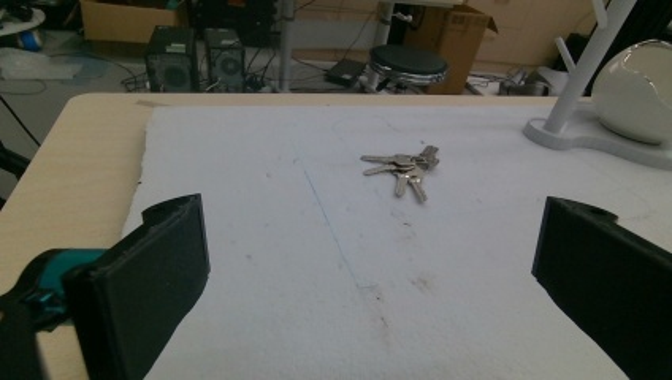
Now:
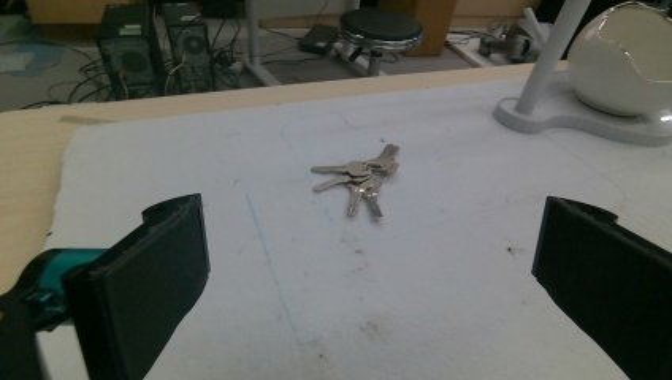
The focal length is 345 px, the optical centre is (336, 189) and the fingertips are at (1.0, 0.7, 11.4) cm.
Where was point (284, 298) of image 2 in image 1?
[343, 252]
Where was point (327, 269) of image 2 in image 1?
[379, 234]
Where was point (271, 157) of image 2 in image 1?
[325, 145]
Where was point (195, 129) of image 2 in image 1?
[257, 117]
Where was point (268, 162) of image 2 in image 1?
[323, 148]
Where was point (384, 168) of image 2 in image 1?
[426, 162]
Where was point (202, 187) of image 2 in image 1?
[265, 162]
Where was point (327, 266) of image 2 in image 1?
[379, 232]
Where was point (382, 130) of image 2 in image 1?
[422, 134]
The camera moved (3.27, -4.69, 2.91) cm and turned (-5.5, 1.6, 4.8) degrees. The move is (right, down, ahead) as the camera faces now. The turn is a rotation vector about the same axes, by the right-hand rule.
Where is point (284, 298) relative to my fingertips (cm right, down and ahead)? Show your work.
Same point in image 1: (343, 252)
Lens distortion: small
Without the rotation = (343, 252) rotated by (5.5, -1.6, -4.8) degrees = (337, 218)
Parallax in y = 218 − 298 = -80 px
Pixels from centre = 218 − 189 = 29 px
Depth = (focal length × move down − pixels from centre × move ahead) / parallax = (345 × (-4.69) − 29 × 2.91) / (-80) = (-1618.05 − 84.39) / (-80) = -1702.44 / (-80) = 21.3 cm
Right of the camera = (x − centre x) × depth / focal length = (284 − 336) × 21.3 / 345 = -3.2 cm
Down from the camera = (y − centre y) × depth / focal length = (298 − 189) × 21.3 / 345 = 6.7 cm
From the fingertips = (right, down, depth) − fingertips = (-3.2, 6.7, 21.3) − (1.0, 0.7, 11.4) = (-4.2, 6.0, 9.9) cm
Between the fingers? no
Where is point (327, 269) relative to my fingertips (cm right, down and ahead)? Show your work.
Same point in image 1: (379, 234)
Lens distortion: small
Without the rotation = (379, 234) rotated by (5.5, -1.6, -4.8) degrees = (371, 197)
Parallax in y = 197 − 269 = -72 px
Pixels from centre = 197 − 189 = 8 px
Depth = (focal length × move down − pixels from centre × move ahead) / parallax = (345 × (-4.69) − 8 × 2.91) / (-72) = (-1618.05 − 23.28) / (-72) = -1641.33 / (-72) = 22.8 cm
Right of the camera = (x − centre x) × depth / focal length = (327 − 336) × 22.8 / 345 = -0.6 cm
Down from the camera = (y − centre y) × depth / focal length = (269 − 189) × 22.8 / 345 = 5.3 cm
From the fingertips = (right, down, depth) − fingertips = (-0.6, 5.3, 22.8) − (1.0, 0.7, 11.4) = (-1.6, 4.6, 11.4) cm
Between the fingers? no
